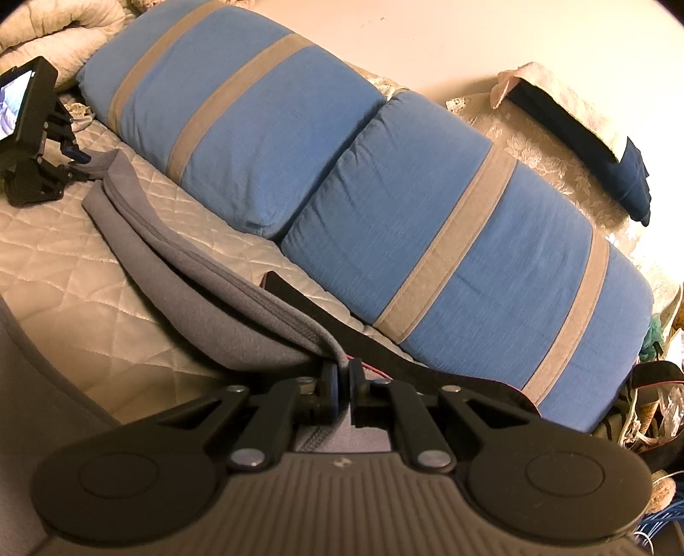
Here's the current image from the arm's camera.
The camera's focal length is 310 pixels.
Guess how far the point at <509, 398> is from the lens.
13.2 in

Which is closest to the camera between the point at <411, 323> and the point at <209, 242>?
The point at <209, 242>

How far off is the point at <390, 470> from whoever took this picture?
2.1 in

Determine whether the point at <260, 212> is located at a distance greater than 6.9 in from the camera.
Yes

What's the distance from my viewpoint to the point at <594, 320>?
13.6 in

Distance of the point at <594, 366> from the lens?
13.6 in

